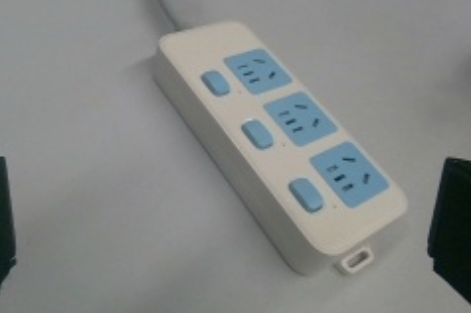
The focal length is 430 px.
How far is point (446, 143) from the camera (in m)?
0.30
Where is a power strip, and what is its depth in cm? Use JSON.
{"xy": [319, 197], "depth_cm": 21.4}
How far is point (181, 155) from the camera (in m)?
0.25
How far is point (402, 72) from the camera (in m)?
0.35
